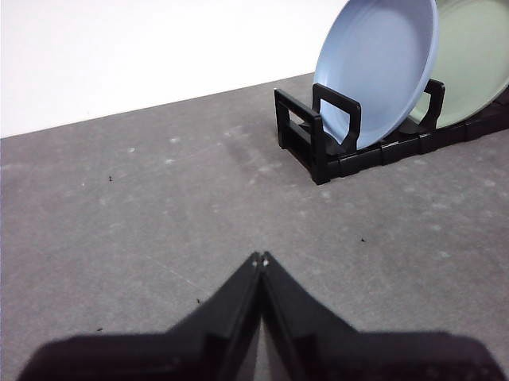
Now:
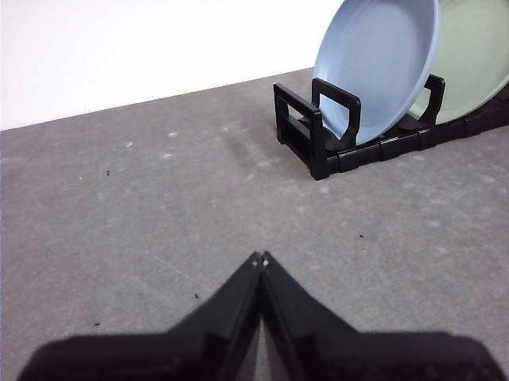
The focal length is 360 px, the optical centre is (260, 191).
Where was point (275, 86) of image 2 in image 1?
[276, 91]
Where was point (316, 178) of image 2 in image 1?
[317, 183]
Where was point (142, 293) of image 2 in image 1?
[144, 298]
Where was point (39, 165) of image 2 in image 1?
[42, 171]
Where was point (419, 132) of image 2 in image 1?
[420, 137]
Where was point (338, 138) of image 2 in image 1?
[339, 143]
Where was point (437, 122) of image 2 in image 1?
[438, 126]
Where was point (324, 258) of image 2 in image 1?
[325, 262]
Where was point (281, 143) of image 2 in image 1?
[283, 148]
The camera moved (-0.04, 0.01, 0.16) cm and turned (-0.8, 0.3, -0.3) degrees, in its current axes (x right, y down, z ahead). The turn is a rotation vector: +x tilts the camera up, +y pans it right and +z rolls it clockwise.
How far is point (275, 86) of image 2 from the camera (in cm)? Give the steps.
Match in image 1: (276, 91)
Lens distortion: small
With the camera's turn undone = (276, 91) rotated by (0.8, -0.3, 0.3) degrees = (275, 86)
Disparity in x = 275 - 275 = 0 px, too small to triangulate
Depth by eye ≈ 44.9 cm
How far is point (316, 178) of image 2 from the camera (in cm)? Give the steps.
Match in image 1: (317, 183)
Lens distortion: small
With the camera's turn undone = (317, 183) rotated by (0.8, -0.3, 0.3) degrees = (315, 178)
Disparity in x = 315 - 316 = -1 px, too small to triangulate
Depth by eye ≈ 39.4 cm
